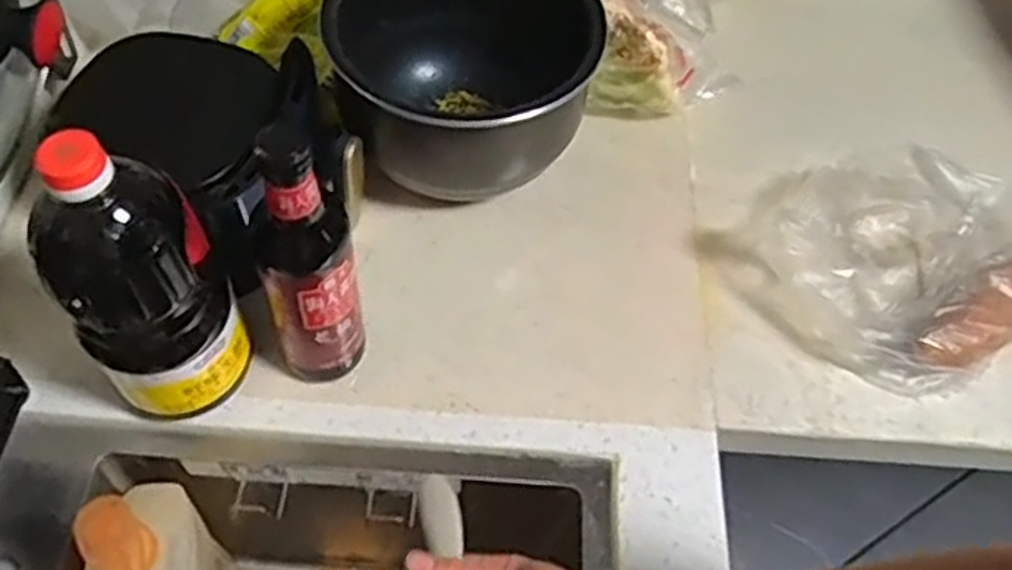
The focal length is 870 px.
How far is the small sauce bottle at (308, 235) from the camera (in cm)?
58.7
